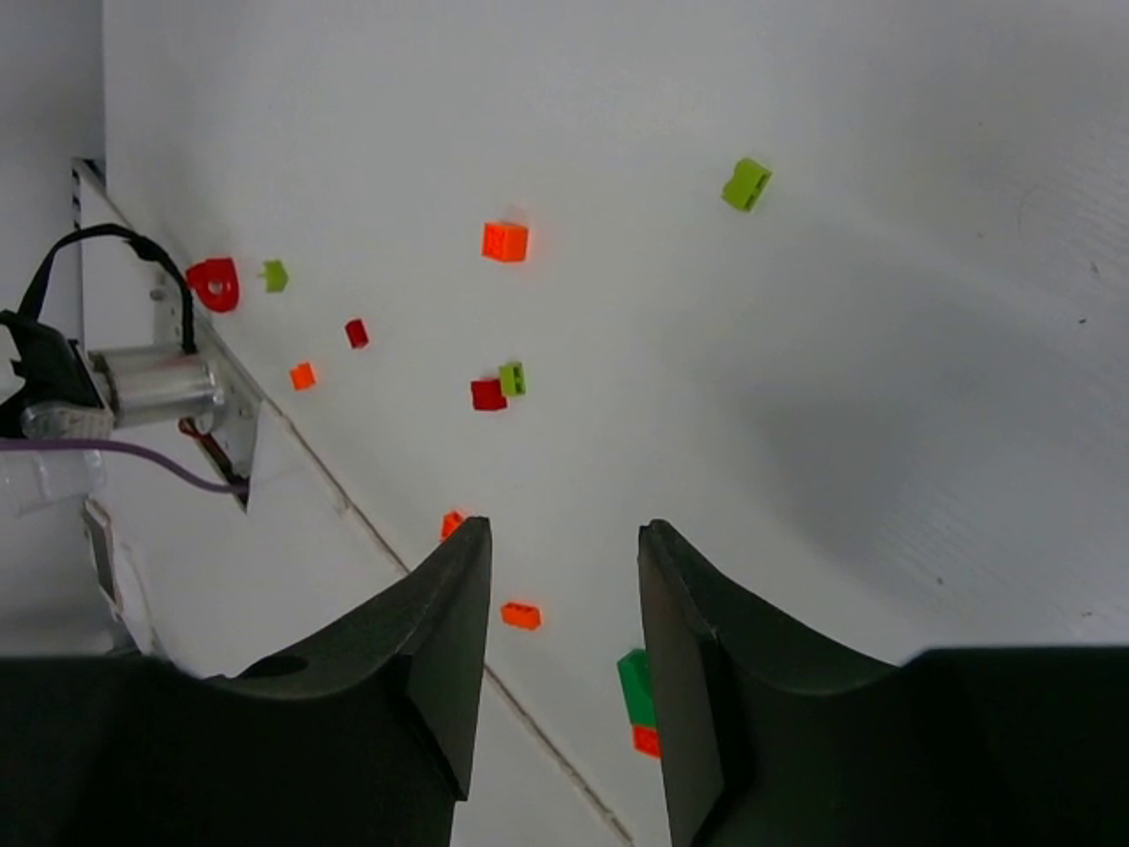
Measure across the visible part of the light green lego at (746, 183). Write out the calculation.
True span ≈ 1.7 cm
Edges: (735, 207), (757, 163)
Apparent span = √((757 − 735)² + (207 − 163)²) = 49 px
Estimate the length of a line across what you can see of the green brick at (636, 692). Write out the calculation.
True span ≈ 3.5 cm
Edges: (631, 652), (641, 725)
Apparent span = √((641 − 631)² + (725 − 652)²) = 74 px
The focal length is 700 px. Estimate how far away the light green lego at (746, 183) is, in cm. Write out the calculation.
Distance = focal length × true span ÷ apparent span = 700 × 1.7 ÷ 49 = 24.3 cm
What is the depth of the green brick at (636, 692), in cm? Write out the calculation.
Distance = focal length × true span ÷ apparent span = 700 × 3.5 ÷ 74 = 33.1 cm
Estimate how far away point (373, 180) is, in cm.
39.9
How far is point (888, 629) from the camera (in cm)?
25.2
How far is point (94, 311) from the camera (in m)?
0.78
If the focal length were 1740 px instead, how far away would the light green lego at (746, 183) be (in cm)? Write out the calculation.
Distance = focal length × true span ÷ apparent span = 1740 × 1.7 ÷ 49 = 60.4 cm
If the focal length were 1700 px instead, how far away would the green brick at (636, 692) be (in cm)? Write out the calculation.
Distance = focal length × true span ÷ apparent span = 1700 × 3.5 ÷ 74 = 80.4 cm
